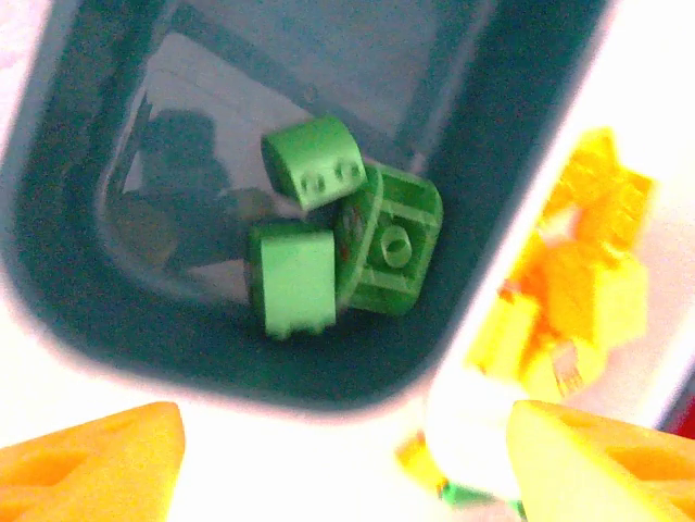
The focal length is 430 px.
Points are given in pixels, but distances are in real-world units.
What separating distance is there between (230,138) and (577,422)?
0.556 ft

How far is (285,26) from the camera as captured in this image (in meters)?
0.188

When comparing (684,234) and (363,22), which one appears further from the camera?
(684,234)

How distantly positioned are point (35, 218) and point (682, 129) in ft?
1.072

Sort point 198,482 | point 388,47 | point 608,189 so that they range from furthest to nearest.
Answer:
1. point 608,189
2. point 198,482
3. point 388,47

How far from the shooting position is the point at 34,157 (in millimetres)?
117

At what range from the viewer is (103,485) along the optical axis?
0.064 meters

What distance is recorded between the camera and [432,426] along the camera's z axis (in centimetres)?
18.9

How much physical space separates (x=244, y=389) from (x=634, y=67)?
0.291 m

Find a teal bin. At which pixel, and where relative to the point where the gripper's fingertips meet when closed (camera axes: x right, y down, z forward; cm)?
[65,295], offset (-8.9, -2.5, 4.3)

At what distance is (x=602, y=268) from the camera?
0.691 feet

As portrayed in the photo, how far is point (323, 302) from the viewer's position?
0.623 feet

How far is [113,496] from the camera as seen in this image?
0.067 metres

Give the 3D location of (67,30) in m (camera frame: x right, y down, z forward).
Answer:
(-0.073, -0.061, 0.112)

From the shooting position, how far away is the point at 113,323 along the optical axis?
14.8 centimetres

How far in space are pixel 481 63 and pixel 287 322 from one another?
164 mm

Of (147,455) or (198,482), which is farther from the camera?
(198,482)

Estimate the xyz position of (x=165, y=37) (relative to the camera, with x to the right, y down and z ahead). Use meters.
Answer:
(-0.071, -0.091, 0.170)
